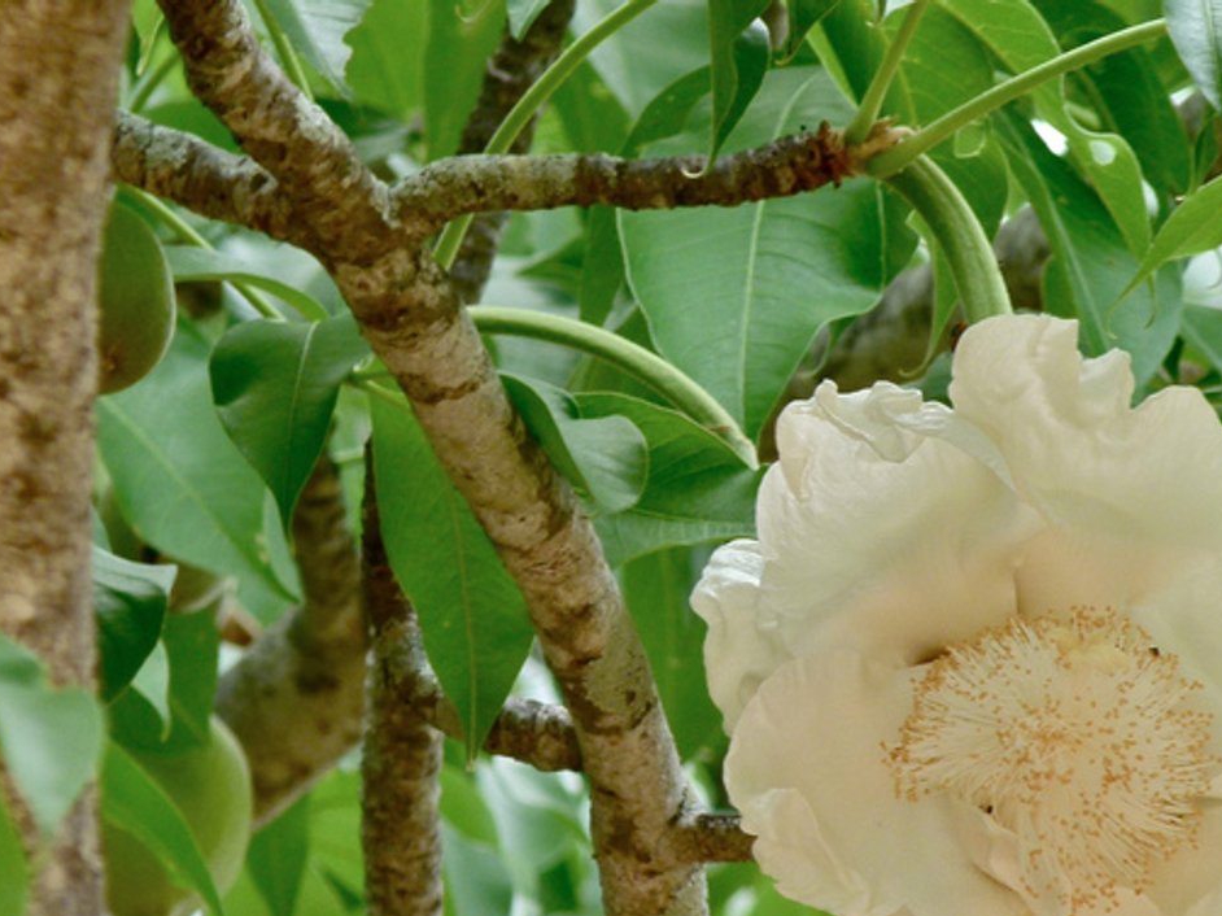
the tree branch @ 625,180 length: 3.7 inches
the green leaf @ 758,273 physical width: 2.0 inches
